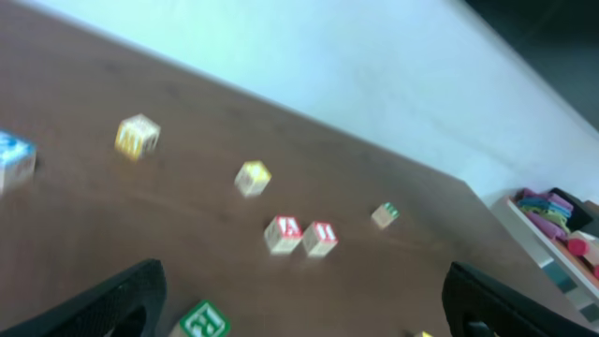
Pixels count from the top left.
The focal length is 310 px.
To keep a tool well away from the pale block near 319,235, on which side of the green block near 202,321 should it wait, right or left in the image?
left
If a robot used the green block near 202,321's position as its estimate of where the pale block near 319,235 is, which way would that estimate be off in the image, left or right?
left
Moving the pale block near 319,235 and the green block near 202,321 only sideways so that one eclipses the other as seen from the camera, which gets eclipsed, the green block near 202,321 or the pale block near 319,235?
the pale block
